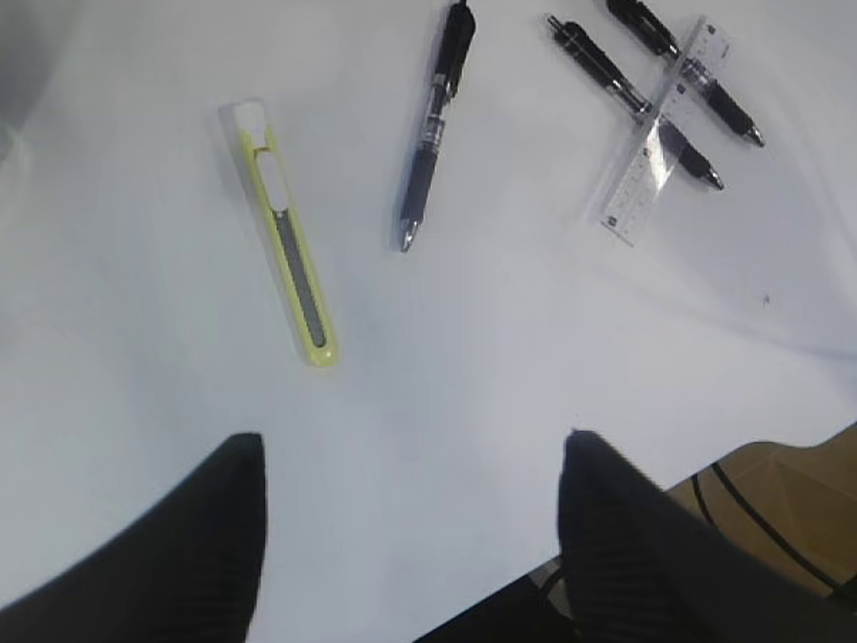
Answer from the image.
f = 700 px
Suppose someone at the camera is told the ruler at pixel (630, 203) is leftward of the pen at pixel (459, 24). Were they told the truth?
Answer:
no
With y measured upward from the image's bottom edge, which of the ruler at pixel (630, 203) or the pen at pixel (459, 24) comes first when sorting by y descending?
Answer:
the pen
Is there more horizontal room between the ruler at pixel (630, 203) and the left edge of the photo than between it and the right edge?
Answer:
yes
